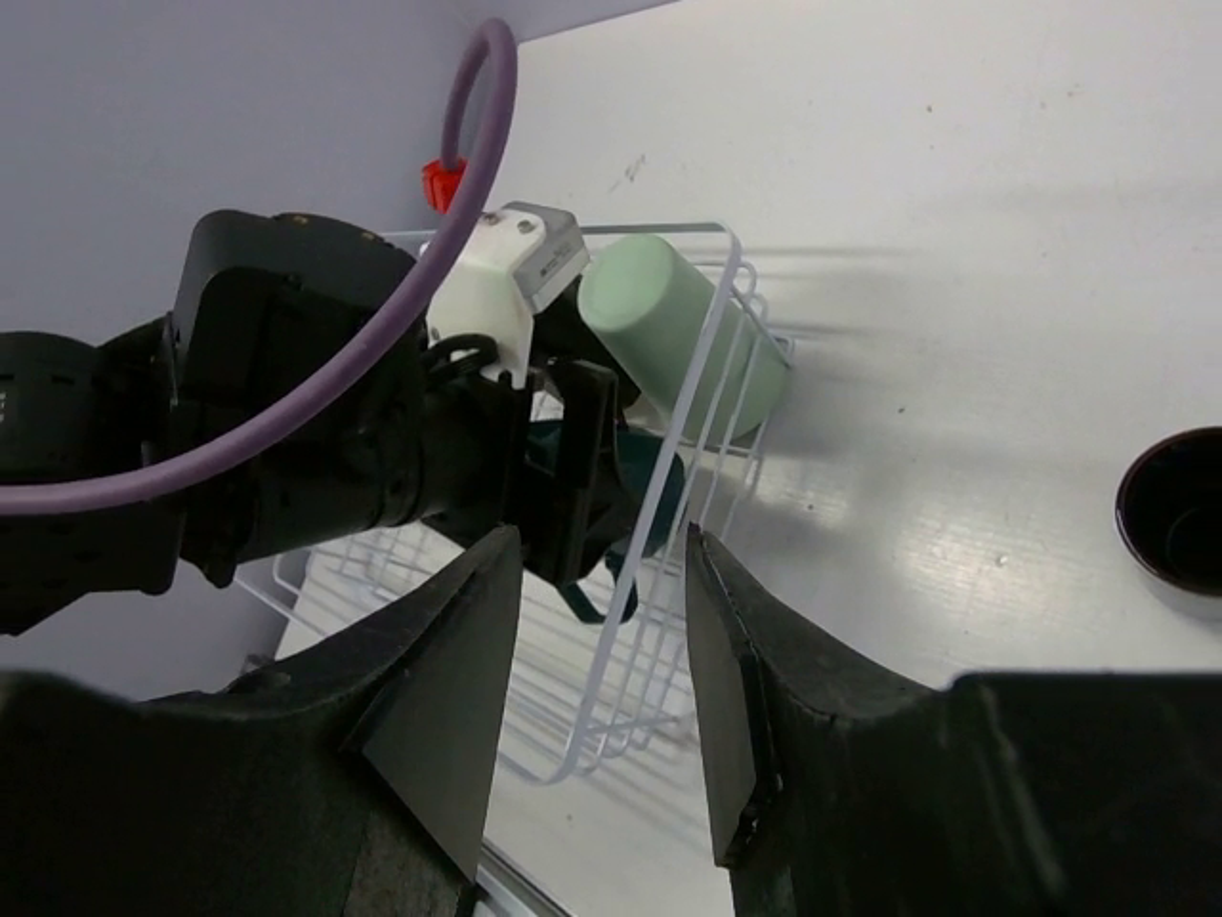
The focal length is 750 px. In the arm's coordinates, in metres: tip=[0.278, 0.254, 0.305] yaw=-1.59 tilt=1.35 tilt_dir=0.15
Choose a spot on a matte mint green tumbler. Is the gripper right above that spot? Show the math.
Matte mint green tumbler: at (642, 297)
Where the gripper would land: (983, 686)
Gap right in the image ~ -0.096 m
Gap up in the image ~ 0.184 m
Image right, in the arm's axes = (cos(yaw), sin(yaw)) = (cos(-1.59), sin(-1.59)) = (-0.019, -1.000)
Image up, in the arm's axes = (-sin(yaw), cos(yaw)) = (1.000, -0.019)
Move = gap right * image right + gap up * image up = -0.096 * (-0.019, -1.000) + 0.184 * (1.000, -0.019) = (0.186, 0.093) m
New position = tip + move = (0.278, 0.254) + (0.186, 0.093) = (0.464, 0.347) m
Distance to move = sqrt(0.186**2 + 0.093**2) = 0.208 m
Lined up (within 0.02 m)? 0.208 >= 0.02, so no
